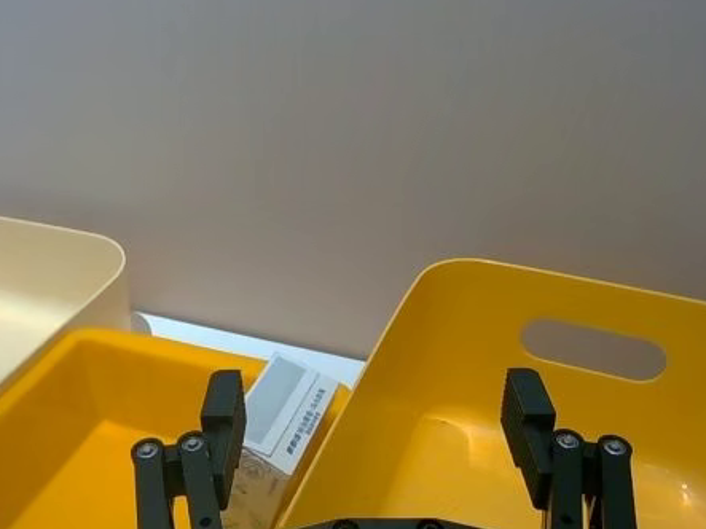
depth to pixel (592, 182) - 35.7 centimeters
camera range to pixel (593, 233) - 37.2 centimeters
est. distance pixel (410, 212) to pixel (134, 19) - 21.2 centimeters
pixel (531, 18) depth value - 32.3 centimeters
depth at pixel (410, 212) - 40.1 centimeters
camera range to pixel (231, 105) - 40.0 centimeters
